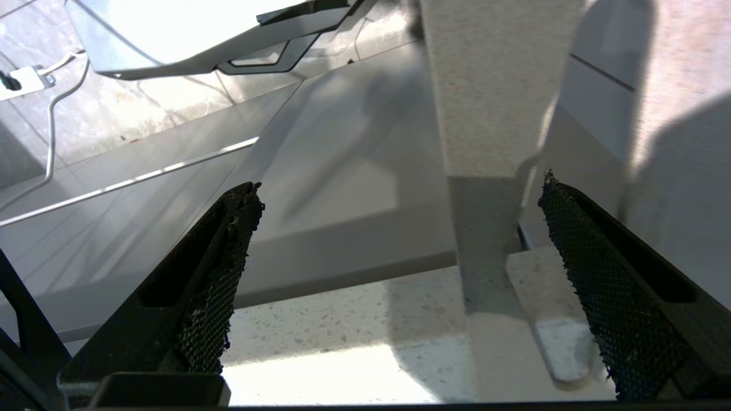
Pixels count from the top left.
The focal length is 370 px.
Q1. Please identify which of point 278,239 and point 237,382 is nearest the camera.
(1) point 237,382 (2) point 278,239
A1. 1

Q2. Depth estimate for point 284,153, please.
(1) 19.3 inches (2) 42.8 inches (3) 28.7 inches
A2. 1

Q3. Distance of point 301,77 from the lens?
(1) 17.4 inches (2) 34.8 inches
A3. 2

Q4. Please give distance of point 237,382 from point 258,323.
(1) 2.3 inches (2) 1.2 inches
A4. 2

